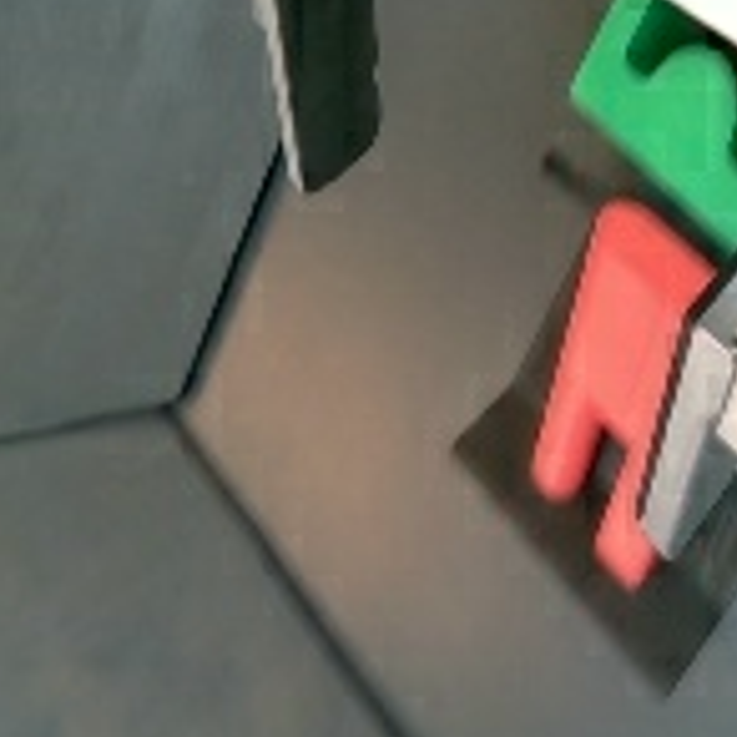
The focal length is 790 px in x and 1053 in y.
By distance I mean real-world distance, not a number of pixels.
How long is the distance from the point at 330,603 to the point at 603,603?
169 millimetres

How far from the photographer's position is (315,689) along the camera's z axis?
0.407 m

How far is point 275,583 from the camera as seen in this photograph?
43.7cm

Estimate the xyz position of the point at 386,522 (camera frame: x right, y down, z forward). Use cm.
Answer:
(1.0, 6.0, 40.7)

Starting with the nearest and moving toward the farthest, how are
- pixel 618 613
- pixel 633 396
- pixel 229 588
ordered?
pixel 633 396 < pixel 618 613 < pixel 229 588

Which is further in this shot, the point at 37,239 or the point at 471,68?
the point at 37,239

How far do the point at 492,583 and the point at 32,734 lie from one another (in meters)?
0.240

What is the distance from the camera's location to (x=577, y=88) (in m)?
0.302

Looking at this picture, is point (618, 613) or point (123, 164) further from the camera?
point (123, 164)

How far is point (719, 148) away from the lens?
271mm

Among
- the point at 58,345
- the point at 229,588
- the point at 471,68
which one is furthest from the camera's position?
the point at 58,345

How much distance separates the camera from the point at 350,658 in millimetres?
418

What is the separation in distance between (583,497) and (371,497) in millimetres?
123

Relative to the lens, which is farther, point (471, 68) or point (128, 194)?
point (128, 194)

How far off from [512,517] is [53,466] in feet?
0.953

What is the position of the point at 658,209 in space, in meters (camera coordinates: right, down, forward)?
(0.124, -0.051, 0.331)

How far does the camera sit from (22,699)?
415 millimetres

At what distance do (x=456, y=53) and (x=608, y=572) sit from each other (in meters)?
0.200

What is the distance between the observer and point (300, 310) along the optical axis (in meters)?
0.441

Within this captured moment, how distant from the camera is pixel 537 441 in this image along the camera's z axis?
33.0 cm

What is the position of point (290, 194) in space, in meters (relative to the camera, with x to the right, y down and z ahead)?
(-0.042, -0.071, 0.447)

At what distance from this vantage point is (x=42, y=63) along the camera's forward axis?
0.427 m

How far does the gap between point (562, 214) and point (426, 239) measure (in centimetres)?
7.2
